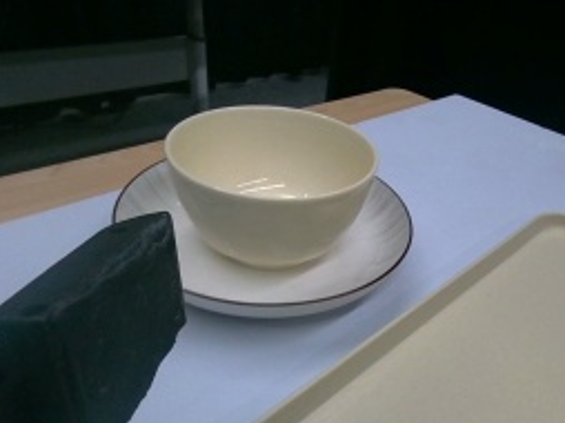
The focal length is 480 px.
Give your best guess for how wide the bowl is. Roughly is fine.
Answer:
Width-wise, the bowl comes in at 10 cm.
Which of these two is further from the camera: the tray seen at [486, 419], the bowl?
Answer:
Of the tray seen at [486, 419] and the bowl, the one farther from the camera is the bowl.
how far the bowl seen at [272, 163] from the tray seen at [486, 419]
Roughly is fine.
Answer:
The bowl seen at [272, 163] and the tray seen at [486, 419] are 21 cm apart.
